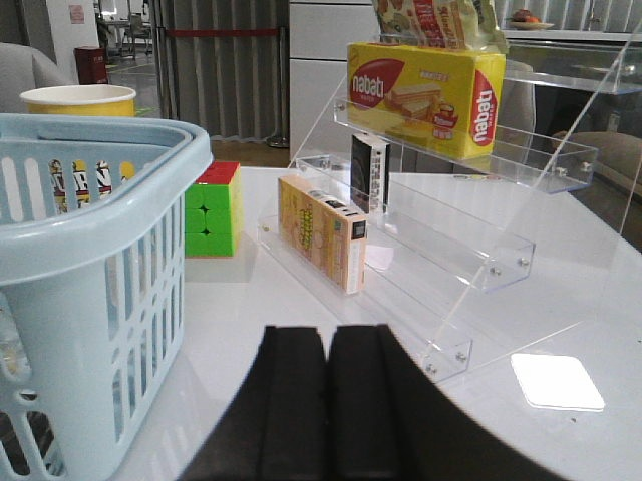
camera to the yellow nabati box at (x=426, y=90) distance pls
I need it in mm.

474 mm

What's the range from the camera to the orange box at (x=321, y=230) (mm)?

518 mm

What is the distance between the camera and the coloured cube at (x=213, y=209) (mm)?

558 mm

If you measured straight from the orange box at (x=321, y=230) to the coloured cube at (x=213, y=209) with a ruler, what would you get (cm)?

13.0 cm

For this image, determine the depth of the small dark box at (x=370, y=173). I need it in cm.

50.0 cm

